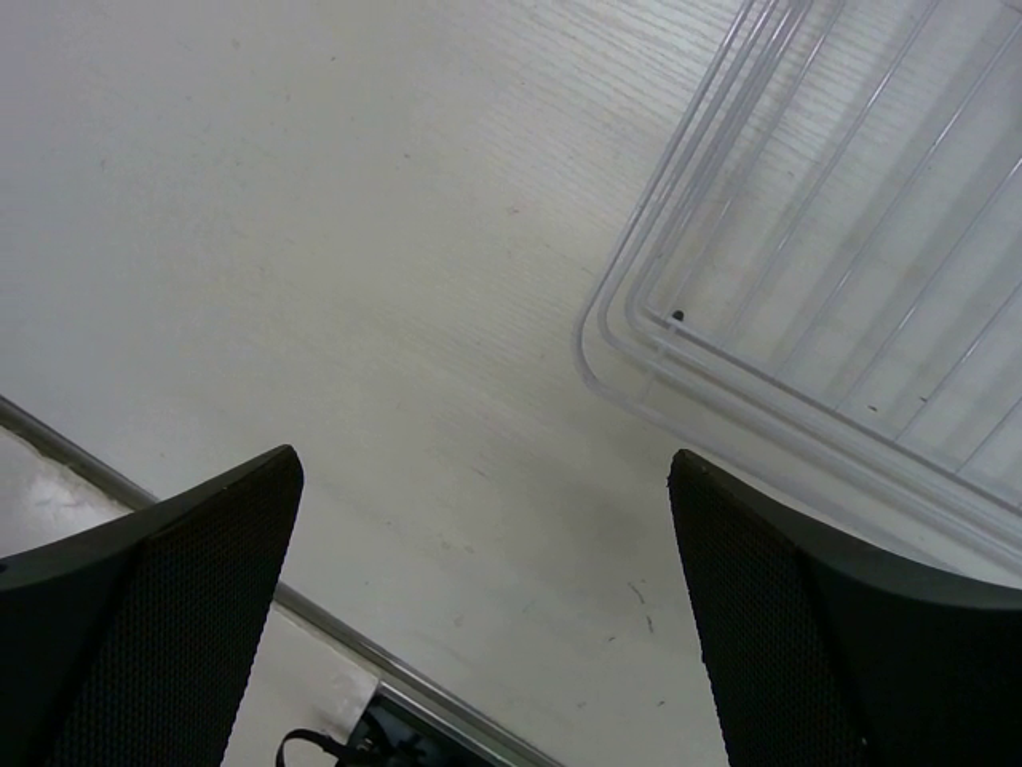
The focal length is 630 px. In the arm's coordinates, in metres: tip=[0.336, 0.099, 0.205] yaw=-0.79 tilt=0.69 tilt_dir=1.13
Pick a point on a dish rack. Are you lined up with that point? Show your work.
Dish rack: at (810, 280)
Where the gripper would land if lowered vertically: (600, 339)
Error right in the image ≈ 0.099 m
Error up in the image ≈ 0.034 m
Image right, in the arm's axes = (cos(yaw), sin(yaw)) = (cos(-0.79), sin(-0.79)) = (0.704, -0.710)
Image up, in the arm's axes = (-sin(yaw), cos(yaw)) = (0.710, 0.704)
Move = error right * image right + error up * image up = 0.099 * (0.704, -0.710) + 0.034 * (0.710, 0.704) = (0.094, -0.046) m
Goal = tip + move = (0.336, 0.099) + (0.094, -0.046) = (0.430, 0.053) m
Distance to move = sqrt(0.094^2 + (-0.046)^2) = 0.105 m
Lined up (within 0.02 m)? 0.105 >= 0.02, so no
